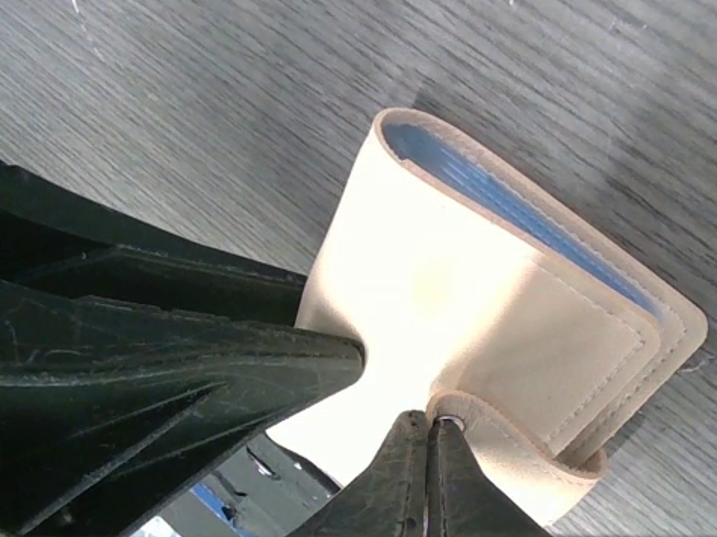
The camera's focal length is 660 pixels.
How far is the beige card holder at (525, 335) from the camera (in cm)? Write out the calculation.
Actual size ≈ 7.5 cm
Edges: (319, 251), (603, 453)
Size in pixels = √((603 − 319)² + (453 − 251)²) = 349 px
Depth = focal length × actual size ÷ size in pixels = 660 × 7.5 ÷ 349 = 14.2 cm
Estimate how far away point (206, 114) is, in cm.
17.4
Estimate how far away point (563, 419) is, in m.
0.135
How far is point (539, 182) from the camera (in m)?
0.133
